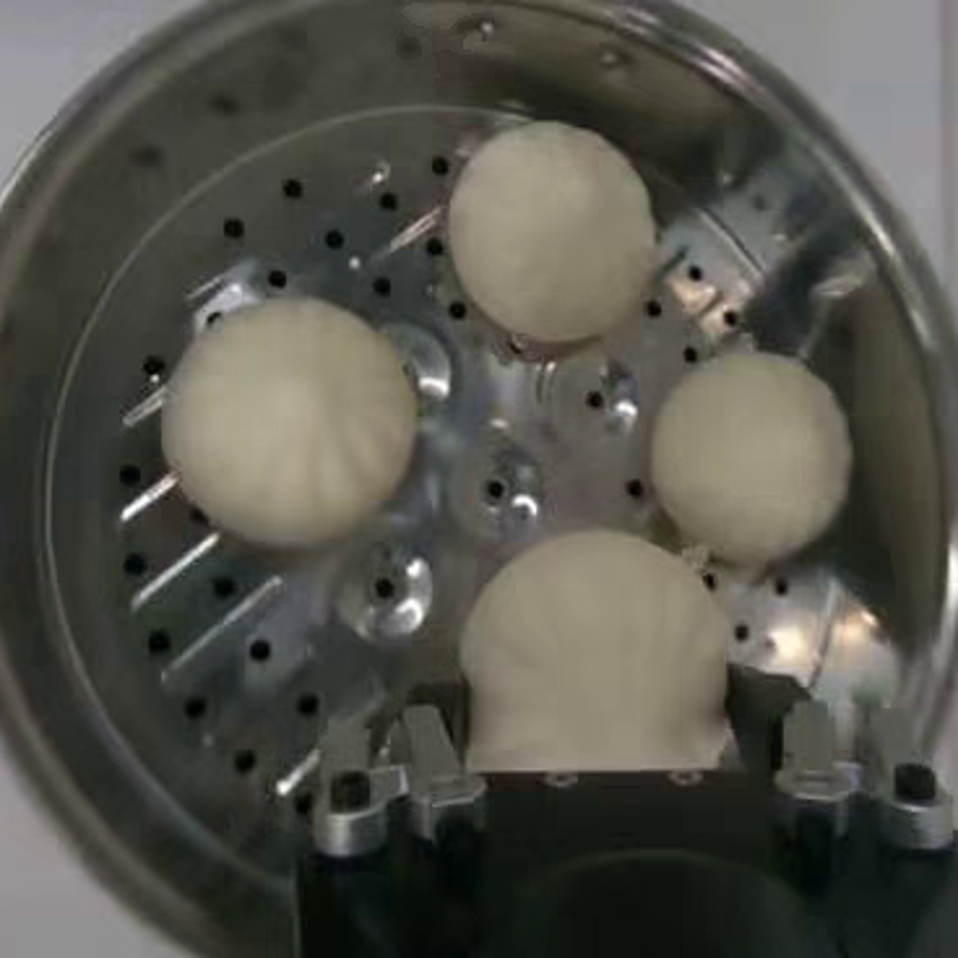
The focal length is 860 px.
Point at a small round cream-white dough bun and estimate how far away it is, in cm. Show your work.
Pixel: (287, 404)
Endpoints: (203, 333), (376, 506)
Apparent size = sqrt((376 - 203)^2 + (506 - 333)^2) = 245 px
True size ≈ 7.1 cm
Depth = focal length * true size / apparent size = 860 * 7.1 / 245 = 24.9 cm
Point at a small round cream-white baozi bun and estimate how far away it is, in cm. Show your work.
Pixel: (751, 443)
Endpoints: (695, 371), (808, 540)
Apparent size = sqrt((808 - 695)^2 + (540 - 371)^2) = 203 px
True size ≈ 6.9 cm
Depth = focal length * true size / apparent size = 860 * 6.9 / 203 = 29.2 cm
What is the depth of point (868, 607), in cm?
30.2
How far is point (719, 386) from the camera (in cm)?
29.1
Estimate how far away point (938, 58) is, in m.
0.59
